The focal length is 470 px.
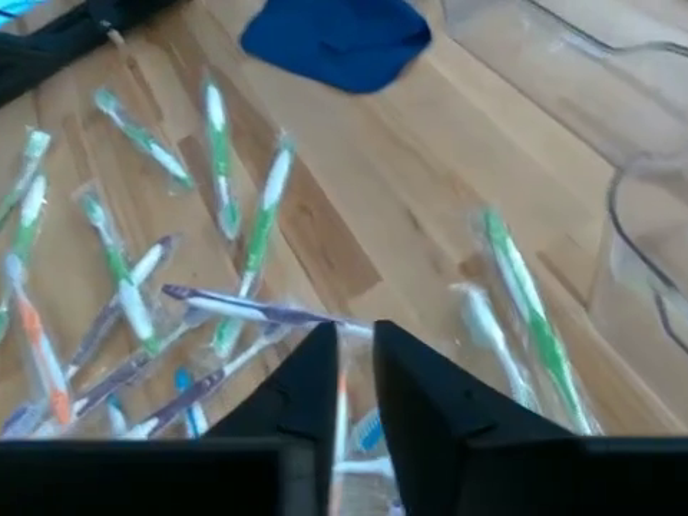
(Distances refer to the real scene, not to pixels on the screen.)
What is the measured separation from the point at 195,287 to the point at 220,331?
0.181ft

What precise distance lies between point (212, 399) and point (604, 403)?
0.22 meters

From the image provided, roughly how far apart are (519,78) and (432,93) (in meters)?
0.07

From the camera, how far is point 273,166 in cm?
37.4

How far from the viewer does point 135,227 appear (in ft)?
1.26

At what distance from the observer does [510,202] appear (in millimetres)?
314

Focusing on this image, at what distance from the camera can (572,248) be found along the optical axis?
290 millimetres

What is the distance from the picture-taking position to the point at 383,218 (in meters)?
0.33

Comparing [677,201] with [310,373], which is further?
[677,201]

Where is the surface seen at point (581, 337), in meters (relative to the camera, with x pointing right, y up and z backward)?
(0.131, -0.044, -0.265)

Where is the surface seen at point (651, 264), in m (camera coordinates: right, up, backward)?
(0.176, -0.004, -0.275)

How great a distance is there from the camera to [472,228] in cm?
31.1

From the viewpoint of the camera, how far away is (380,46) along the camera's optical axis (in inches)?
16.07

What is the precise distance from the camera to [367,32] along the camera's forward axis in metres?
0.42

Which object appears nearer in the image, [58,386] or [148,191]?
[58,386]

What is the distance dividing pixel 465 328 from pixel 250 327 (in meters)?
0.14

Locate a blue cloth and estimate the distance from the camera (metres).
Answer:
(343, 35), 0.426 metres

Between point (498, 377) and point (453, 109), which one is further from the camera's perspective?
point (453, 109)
